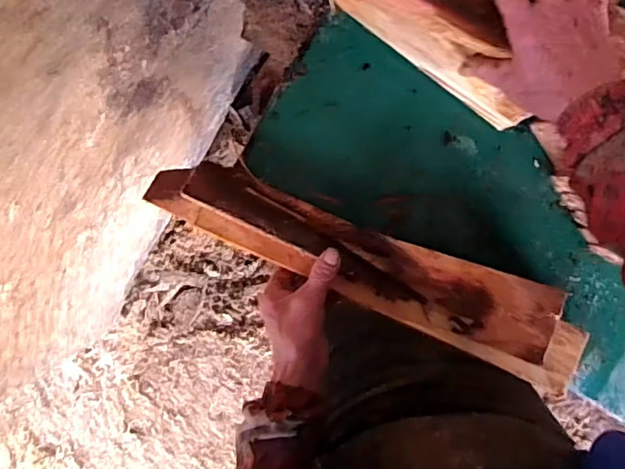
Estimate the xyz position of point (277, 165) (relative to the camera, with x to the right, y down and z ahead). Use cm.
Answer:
(-3.8, -7.4, 53.6)

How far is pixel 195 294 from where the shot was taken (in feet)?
4.377

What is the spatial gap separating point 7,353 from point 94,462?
766 mm

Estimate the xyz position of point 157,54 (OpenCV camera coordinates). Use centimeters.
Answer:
(-21.9, -25.5, 70.6)

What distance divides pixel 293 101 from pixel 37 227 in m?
0.382

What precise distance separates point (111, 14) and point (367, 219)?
1.188 feet

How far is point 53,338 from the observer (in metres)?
0.910

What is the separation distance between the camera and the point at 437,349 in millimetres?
661

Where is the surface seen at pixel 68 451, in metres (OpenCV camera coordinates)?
(-0.667, 0.592, 1.360)

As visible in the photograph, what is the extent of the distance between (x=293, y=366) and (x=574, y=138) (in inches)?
12.12

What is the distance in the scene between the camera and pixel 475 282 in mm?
496

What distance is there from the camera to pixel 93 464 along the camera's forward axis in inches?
53.90

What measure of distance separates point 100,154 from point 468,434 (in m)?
0.591

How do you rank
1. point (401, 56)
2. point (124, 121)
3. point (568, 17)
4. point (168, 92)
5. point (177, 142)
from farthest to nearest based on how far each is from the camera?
point (177, 142) → point (168, 92) → point (124, 121) → point (401, 56) → point (568, 17)

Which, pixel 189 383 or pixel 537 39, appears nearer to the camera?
pixel 537 39

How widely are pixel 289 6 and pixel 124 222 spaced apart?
56.5cm

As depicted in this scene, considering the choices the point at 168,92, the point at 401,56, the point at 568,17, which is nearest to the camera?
the point at 568,17

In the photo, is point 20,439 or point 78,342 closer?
point 78,342

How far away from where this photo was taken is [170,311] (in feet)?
4.347

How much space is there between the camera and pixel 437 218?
544 millimetres

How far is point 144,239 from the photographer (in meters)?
1.137

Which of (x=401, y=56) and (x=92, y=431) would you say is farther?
(x=92, y=431)

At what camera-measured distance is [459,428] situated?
40.2 cm
